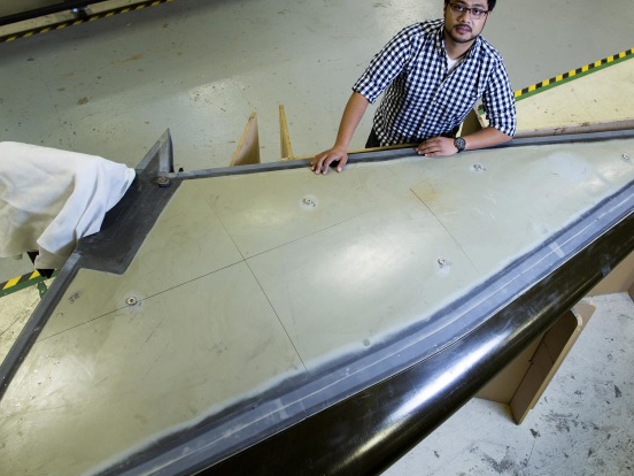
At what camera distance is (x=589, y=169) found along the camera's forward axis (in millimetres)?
1887

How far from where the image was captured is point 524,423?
2.21 meters

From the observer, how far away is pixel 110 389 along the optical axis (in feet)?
4.06

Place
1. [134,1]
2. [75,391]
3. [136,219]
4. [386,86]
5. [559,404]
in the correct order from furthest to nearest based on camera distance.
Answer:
1. [134,1]
2. [559,404]
3. [386,86]
4. [136,219]
5. [75,391]

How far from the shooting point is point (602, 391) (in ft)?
7.62

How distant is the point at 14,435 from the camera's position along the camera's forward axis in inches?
45.7

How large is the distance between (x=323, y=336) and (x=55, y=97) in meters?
2.99

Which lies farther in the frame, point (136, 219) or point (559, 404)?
point (559, 404)

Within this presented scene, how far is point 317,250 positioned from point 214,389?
513mm

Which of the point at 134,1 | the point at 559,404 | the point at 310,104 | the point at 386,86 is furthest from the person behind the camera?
the point at 134,1

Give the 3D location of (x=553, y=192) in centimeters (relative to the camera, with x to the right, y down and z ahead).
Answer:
(83, -16, 180)

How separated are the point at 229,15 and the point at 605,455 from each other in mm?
3908

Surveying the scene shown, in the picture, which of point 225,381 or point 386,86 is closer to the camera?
point 225,381

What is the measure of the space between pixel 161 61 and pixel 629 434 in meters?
3.62

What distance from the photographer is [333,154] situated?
5.83 ft

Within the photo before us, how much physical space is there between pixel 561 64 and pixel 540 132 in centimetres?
218

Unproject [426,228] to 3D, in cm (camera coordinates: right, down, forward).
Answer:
(35, -3, 165)

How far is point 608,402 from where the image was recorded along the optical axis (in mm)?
2288

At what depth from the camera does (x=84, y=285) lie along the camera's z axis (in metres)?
1.40

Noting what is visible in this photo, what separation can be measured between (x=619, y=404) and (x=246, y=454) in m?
1.88

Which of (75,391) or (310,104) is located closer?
(75,391)

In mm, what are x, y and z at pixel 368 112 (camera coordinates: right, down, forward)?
(344, -849, 3426)

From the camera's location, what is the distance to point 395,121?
2.12 meters
